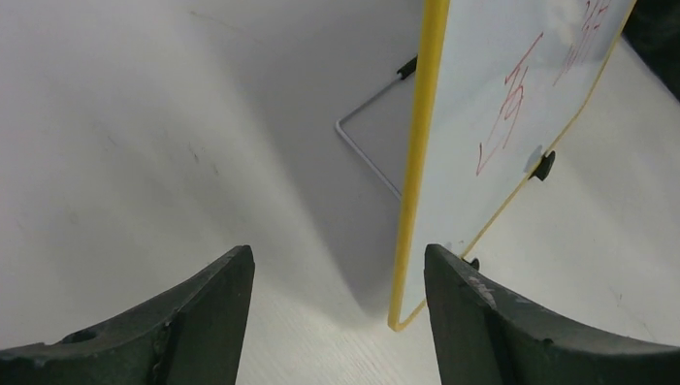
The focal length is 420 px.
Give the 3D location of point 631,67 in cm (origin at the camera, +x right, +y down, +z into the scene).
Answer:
(41.4, -17.8, 59.0)

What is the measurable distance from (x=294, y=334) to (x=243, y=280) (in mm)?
162

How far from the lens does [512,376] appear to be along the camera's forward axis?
7.2 cm

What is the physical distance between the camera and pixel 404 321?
0.920ft

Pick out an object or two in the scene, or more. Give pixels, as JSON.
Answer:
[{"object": "wire stand", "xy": [363, 155]}]

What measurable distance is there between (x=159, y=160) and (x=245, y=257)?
0.168m

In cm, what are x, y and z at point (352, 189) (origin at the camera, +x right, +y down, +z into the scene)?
(1.0, -0.2, 33.2)

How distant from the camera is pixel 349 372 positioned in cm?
29.0

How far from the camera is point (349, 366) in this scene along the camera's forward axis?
0.957 ft

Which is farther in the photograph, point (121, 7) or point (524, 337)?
point (121, 7)

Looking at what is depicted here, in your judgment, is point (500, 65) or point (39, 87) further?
point (39, 87)

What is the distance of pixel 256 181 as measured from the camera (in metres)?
0.301

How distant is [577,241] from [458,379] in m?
0.395

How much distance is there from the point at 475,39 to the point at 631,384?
0.432ft

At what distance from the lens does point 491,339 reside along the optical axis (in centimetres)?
8.2

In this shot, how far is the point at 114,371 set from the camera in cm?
5.8

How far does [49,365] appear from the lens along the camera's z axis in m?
0.046

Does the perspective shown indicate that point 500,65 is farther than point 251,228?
No
